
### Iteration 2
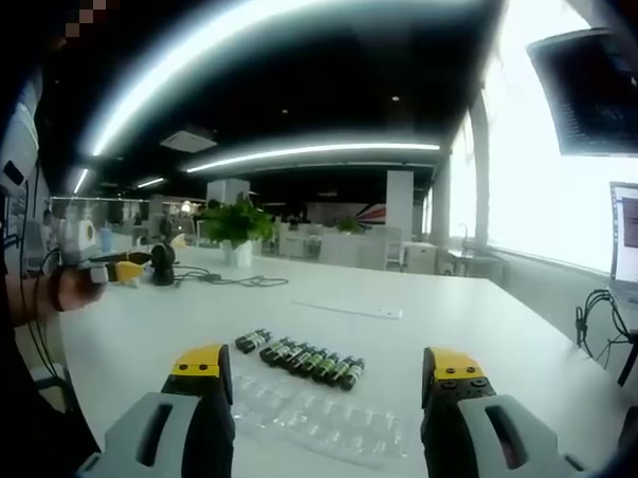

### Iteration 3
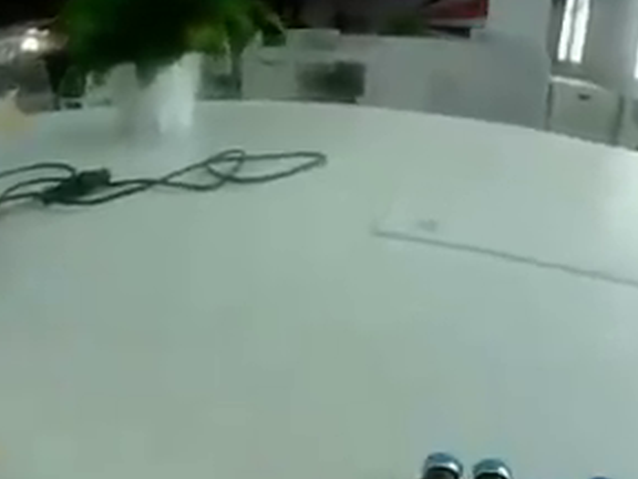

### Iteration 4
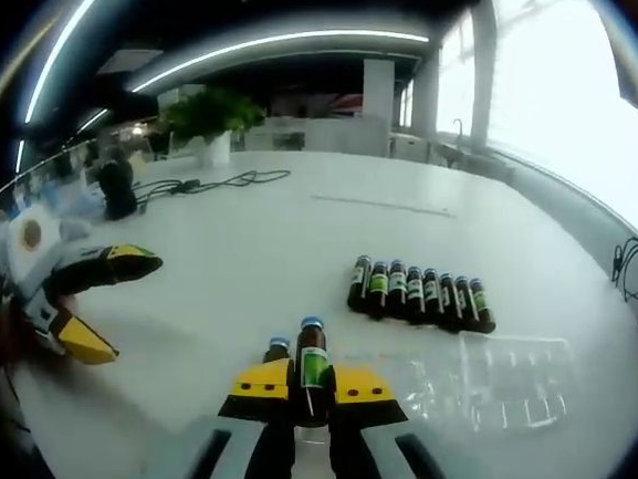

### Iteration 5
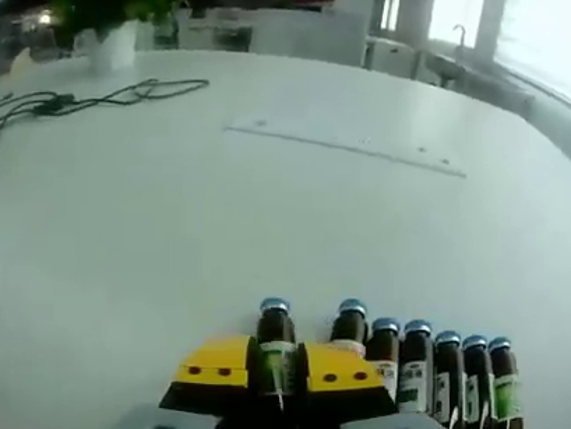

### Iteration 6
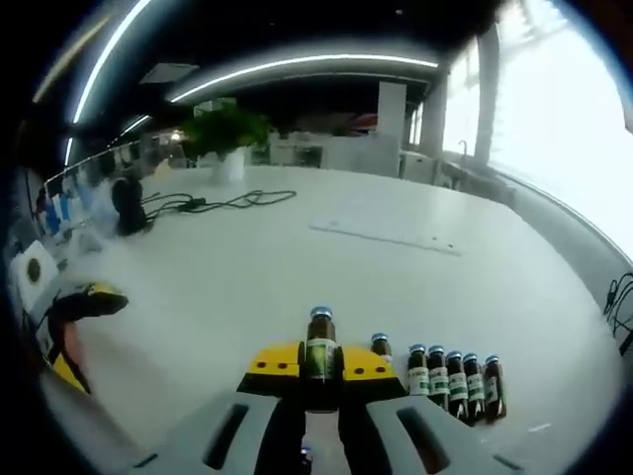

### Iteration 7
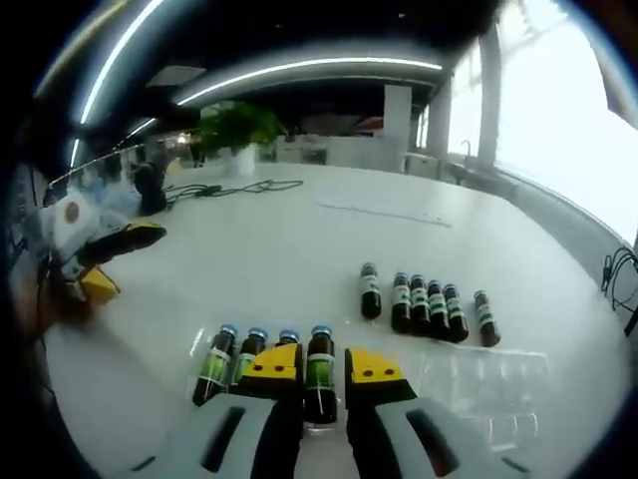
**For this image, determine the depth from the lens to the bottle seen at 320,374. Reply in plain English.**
Estimated at 0.09 m.

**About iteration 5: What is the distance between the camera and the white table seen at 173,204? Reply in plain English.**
Approximately 0.22 m.

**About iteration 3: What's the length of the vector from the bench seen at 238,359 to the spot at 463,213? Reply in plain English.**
Best guess: 0.26 m.

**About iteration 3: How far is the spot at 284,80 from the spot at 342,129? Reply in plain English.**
The distance is about 3.69 m.

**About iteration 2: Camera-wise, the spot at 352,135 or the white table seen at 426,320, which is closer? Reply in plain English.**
The closer one is the white table seen at 426,320.

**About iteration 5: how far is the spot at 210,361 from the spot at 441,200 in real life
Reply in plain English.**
Around 0.25 m, point to point.

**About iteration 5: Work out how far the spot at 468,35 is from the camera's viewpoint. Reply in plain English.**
It's 1.80 m away.

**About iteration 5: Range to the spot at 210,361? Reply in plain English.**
0.08 m from the camera.

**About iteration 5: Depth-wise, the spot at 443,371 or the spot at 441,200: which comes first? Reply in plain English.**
the spot at 443,371

